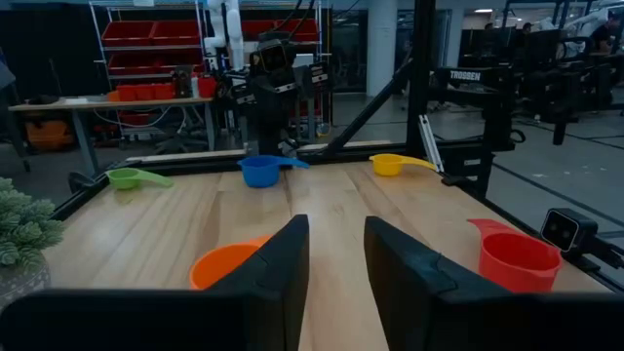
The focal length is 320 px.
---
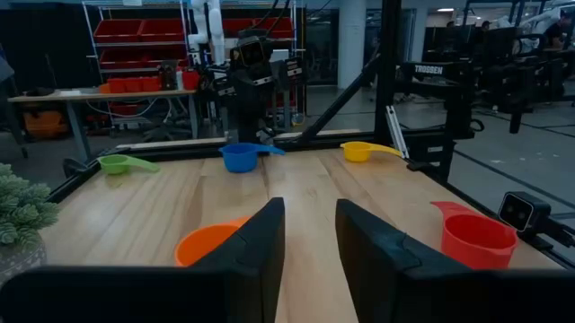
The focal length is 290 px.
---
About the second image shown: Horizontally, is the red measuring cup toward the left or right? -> Right.
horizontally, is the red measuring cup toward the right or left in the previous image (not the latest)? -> Right.
